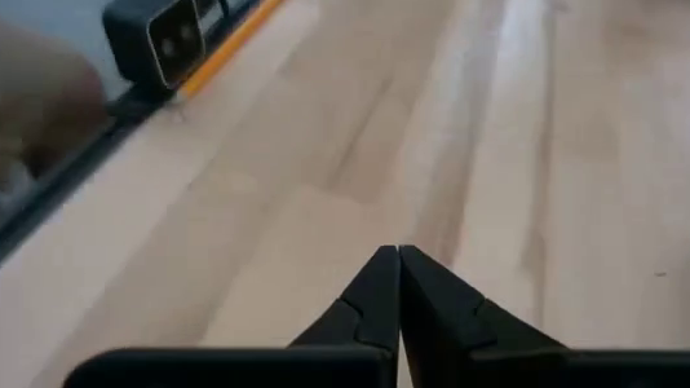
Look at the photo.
Ranking the orange pencil at (242, 35) and the spot at pixel (552, 30) by distance from the camera, which comes out farther?
Answer:
spot at pixel (552, 30)
Along the viewing direction, how far away is the spot at pixel (676, 144) (centimetres)? Digits only.
Answer:
29.4
Estimate depth: the spot at pixel (23, 221). Answer in centimetres. Digits only.
Answer:
19.2
does the spot at pixel (141, 226) sit closer to the lens than the spot at pixel (331, 175) does
Write 1 for yes and 0 for no.
Answer:
1
